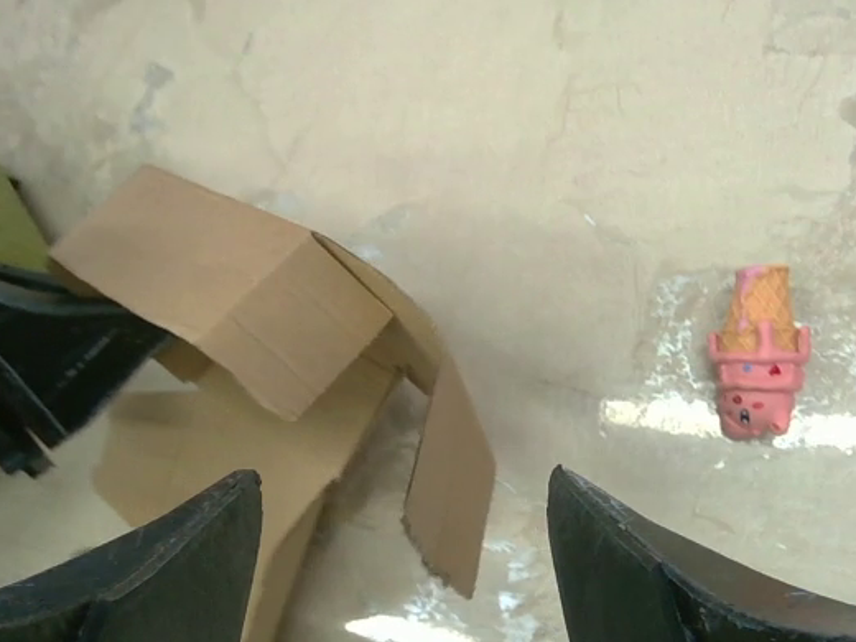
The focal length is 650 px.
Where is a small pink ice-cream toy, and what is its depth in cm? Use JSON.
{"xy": [761, 353], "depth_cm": 26.3}
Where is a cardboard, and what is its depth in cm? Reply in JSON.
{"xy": [300, 341], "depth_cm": 21.3}
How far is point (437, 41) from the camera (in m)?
0.391
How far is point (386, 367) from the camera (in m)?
0.301
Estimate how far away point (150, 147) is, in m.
0.475
